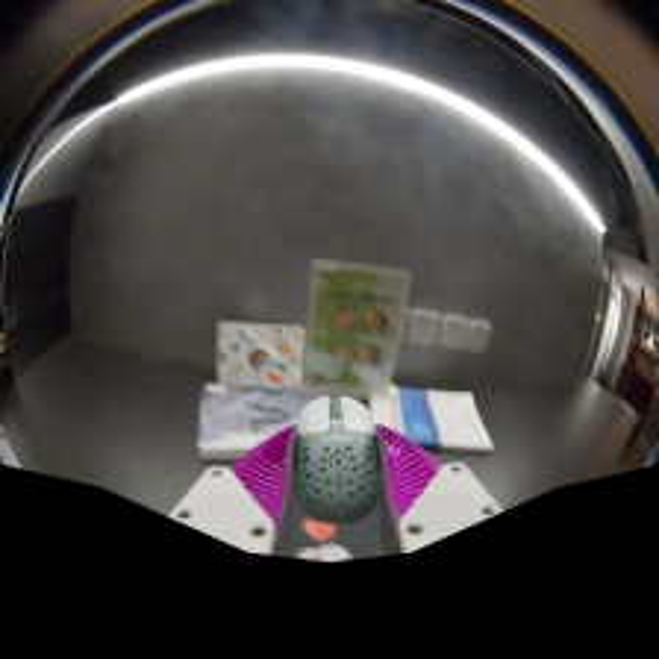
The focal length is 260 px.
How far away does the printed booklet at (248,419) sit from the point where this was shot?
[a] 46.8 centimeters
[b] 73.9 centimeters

a

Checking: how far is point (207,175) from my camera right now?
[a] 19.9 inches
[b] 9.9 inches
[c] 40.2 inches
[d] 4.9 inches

a

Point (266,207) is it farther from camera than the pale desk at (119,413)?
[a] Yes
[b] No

a

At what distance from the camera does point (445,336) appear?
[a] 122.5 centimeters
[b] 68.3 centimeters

b

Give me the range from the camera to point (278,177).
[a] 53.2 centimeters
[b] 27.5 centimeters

a

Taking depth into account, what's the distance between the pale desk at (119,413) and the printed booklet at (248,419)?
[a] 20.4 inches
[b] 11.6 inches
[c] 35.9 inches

b

